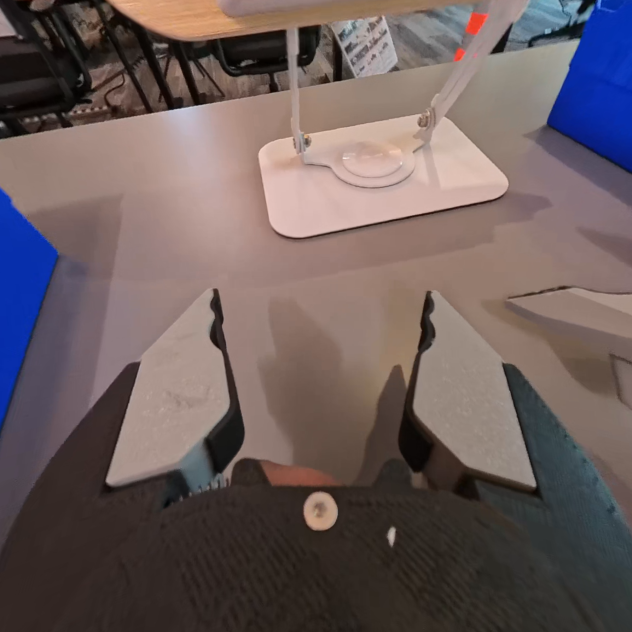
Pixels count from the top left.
Along the camera's viewing axis, pixel (481, 216) is 10 in out.
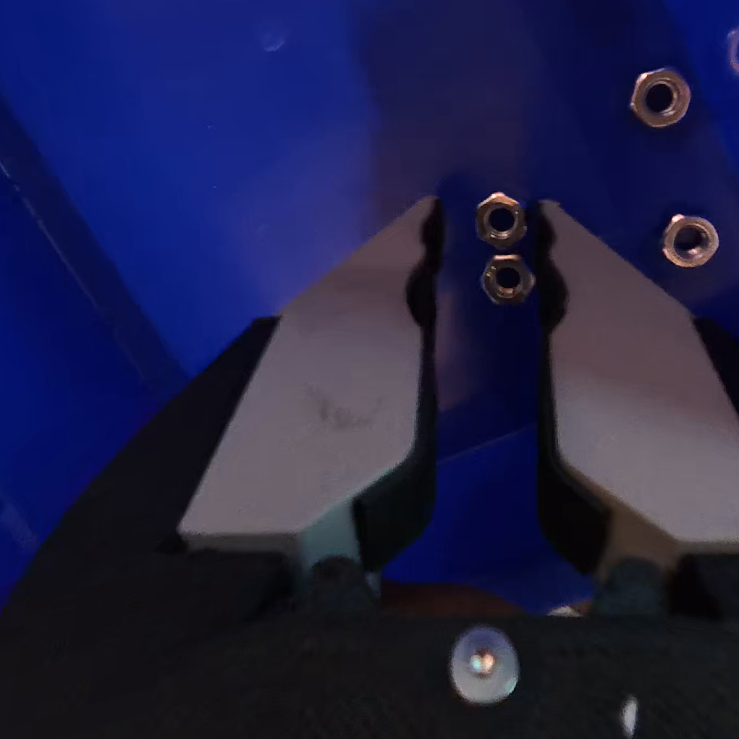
Along the camera's viewing axis, pixel (670, 221) is 5 in out.
